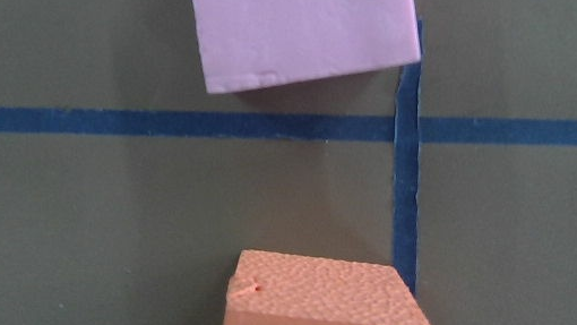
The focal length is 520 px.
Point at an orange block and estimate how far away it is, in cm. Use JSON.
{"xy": [296, 310], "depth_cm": 14.4}
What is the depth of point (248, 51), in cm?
14.4
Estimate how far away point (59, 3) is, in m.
0.204
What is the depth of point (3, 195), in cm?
20.5
